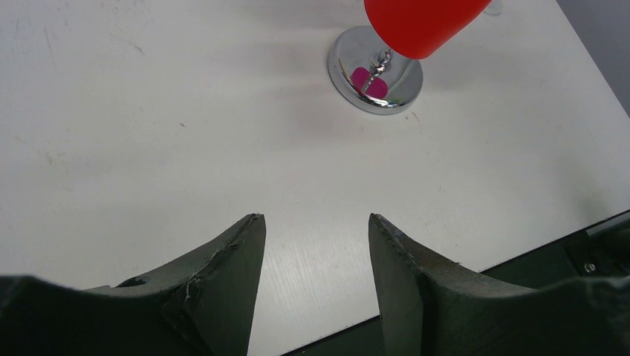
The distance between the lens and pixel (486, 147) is 49.7cm.
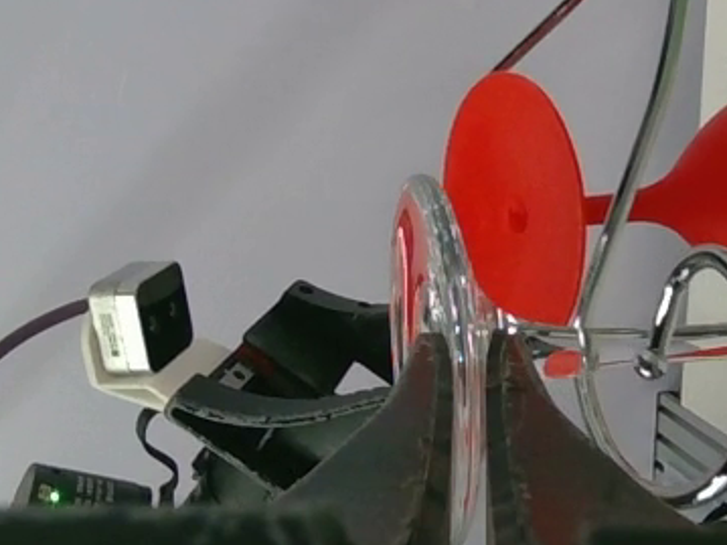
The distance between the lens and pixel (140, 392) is 38.9cm.
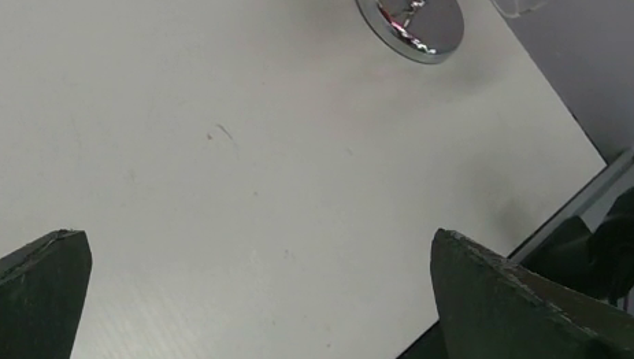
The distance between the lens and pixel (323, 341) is 46.7cm.
